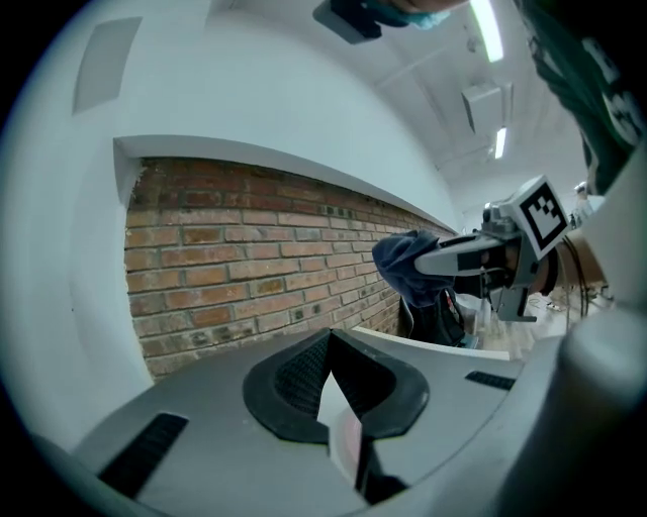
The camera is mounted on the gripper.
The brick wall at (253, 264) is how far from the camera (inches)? 17.9 inches
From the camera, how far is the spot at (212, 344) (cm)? 34.3 centimeters
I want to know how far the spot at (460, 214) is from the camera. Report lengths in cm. 380.8 centimeters
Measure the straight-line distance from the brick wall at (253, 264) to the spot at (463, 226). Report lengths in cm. 574.0 centimeters
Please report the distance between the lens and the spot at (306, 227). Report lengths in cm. 59.8 centimeters
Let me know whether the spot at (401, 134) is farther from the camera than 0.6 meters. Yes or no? Yes
